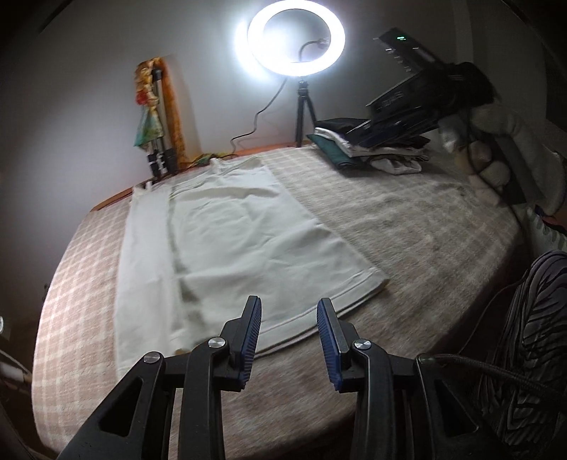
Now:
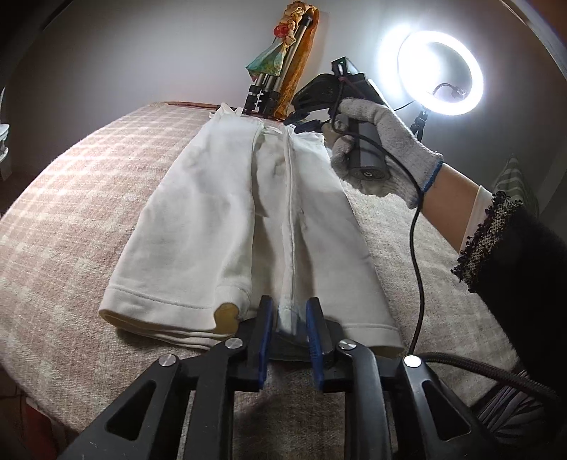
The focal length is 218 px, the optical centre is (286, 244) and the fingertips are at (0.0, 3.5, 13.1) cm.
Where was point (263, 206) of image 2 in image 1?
[185, 266]
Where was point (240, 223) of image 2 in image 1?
[170, 290]
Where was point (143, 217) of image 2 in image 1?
[117, 320]
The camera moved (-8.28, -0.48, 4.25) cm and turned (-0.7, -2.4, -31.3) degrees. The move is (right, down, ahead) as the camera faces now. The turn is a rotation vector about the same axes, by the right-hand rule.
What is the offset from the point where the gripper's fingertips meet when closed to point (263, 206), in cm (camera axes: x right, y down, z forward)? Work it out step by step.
In image 1: (185, 266)
Lens distortion: too large to triangulate
Estimated depth ≈ 19.0 cm
Right of the camera = (x − centre x) × depth / focal length = (263 − 286) × 19.0 / 218 = -2.0 cm
Down from the camera = (y − centre y) × depth / focal length = (206 − 244) × 19.0 / 218 = -3.3 cm
From the fingertips = (right, down, depth) − fingertips = (-2.0, -3.3, 19.0) − (0.0, 3.5, 13.1) = (-2.0, -6.8, 5.9) cm
Between the fingers? no
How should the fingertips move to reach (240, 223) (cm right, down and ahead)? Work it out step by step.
In image 1: (170, 290)
Lens distortion: too large to triangulate
Estimated depth ≈ 15.6 cm
Right of the camera = (x − centre x) × depth / focal length = (240 − 286) × 15.6 / 218 = -3.3 cm
Down from the camera = (y − centre y) × depth / focal length = (223 − 244) × 15.6 / 218 = -1.5 cm
From the fingertips = (right, down, depth) − fingertips = (-3.3, -1.5, 15.6) − (0.0, 3.5, 13.1) = (-3.3, -5.0, 2.5) cm
Between the fingers? no
